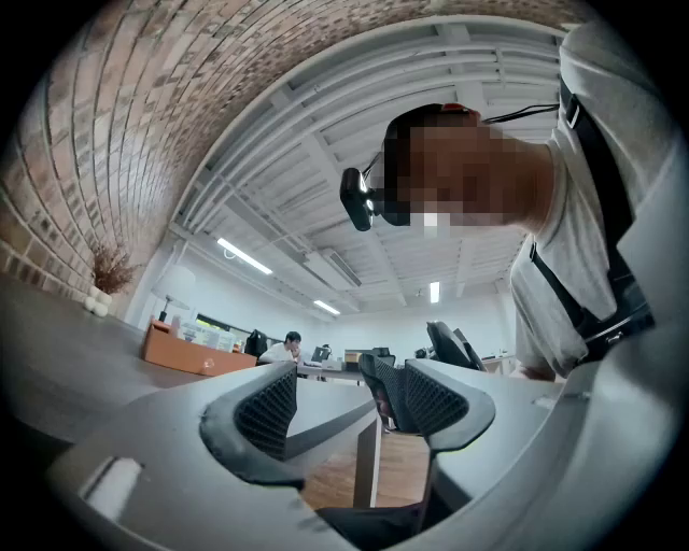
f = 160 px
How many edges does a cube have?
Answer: A cube has 12 edges.
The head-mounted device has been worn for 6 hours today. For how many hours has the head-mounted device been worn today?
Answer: It has been worn for 6 hours today.
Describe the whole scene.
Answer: This is a wide, round fisheye view of a bright indoor room that looks like an office, with a brick wall on one side and a white ceiling. Someone wearing a head-mounted device and dark straps leans in close, and another person is at a desk further back. Dark, ridged gripper fingers reach into the view from below.
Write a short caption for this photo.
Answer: A gripper's fisheye view of a room, with its wearer close by and a coworker in the background.
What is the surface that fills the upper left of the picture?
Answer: It is a brick wall.
Is it the seated person at (287, 345) or the spot at (279, 135) that's closer to the camera?
Answer: spot at (279, 135)
